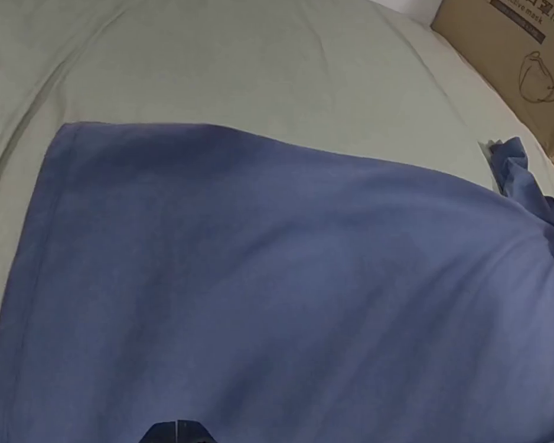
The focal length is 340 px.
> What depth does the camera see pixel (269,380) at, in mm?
154 millimeters
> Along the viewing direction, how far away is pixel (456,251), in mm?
266 millimeters
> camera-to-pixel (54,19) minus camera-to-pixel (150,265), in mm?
173 millimeters
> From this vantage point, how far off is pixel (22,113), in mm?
217 millimeters
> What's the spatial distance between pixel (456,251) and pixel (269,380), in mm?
200 millimeters
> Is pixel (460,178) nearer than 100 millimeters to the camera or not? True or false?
False
